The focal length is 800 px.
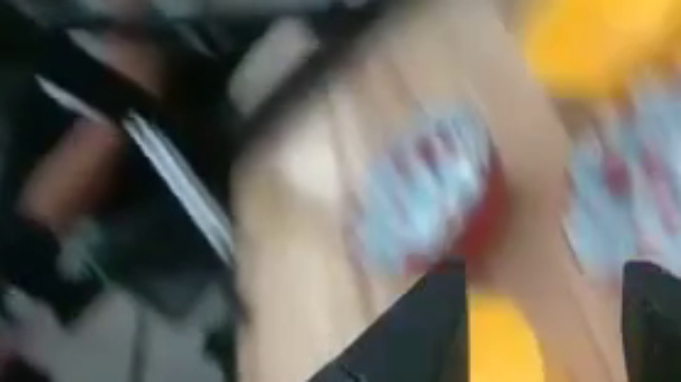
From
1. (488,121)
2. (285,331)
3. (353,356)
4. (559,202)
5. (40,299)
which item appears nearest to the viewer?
(353,356)

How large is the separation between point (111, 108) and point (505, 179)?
0.423 meters

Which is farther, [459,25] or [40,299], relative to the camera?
[40,299]

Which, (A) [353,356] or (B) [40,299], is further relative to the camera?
(B) [40,299]

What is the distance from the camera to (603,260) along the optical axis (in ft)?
1.173

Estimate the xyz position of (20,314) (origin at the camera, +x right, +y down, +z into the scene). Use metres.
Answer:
(-0.346, 0.135, 0.949)

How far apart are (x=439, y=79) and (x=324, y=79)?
0.182 metres

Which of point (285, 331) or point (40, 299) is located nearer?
point (285, 331)

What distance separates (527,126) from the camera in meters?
0.525

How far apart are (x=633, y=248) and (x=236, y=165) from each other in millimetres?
551

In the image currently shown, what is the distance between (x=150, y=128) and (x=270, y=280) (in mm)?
216

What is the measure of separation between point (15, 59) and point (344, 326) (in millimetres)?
388

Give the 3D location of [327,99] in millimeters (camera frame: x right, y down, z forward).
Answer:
(-10, -88, 771)

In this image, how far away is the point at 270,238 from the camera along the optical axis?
715mm

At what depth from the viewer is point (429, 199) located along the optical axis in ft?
1.772

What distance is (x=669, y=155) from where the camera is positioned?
373 mm

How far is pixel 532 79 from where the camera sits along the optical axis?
546 mm

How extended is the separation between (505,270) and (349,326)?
0.452 ft

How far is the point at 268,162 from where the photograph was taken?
31.11 inches

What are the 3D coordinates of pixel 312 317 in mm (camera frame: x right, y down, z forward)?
(-18, 93, 605)

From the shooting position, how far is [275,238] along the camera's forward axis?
0.708 metres

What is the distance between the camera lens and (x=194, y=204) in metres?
0.778

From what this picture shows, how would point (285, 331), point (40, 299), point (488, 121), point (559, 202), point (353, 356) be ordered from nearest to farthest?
point (353, 356), point (559, 202), point (488, 121), point (285, 331), point (40, 299)
